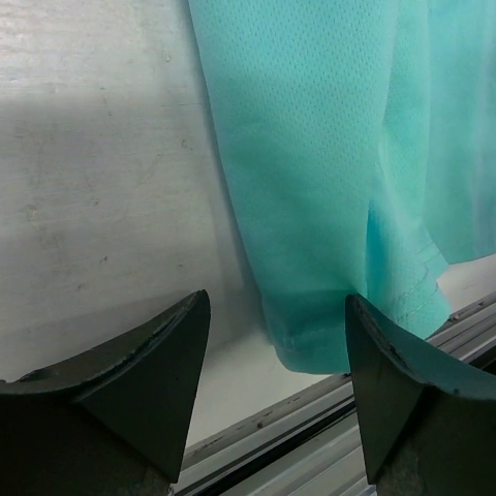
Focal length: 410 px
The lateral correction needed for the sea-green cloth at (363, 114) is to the right.
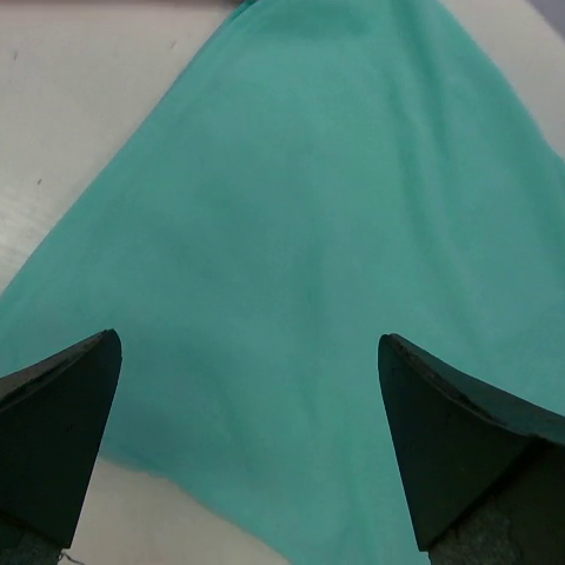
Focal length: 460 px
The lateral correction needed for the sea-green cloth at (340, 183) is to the right.
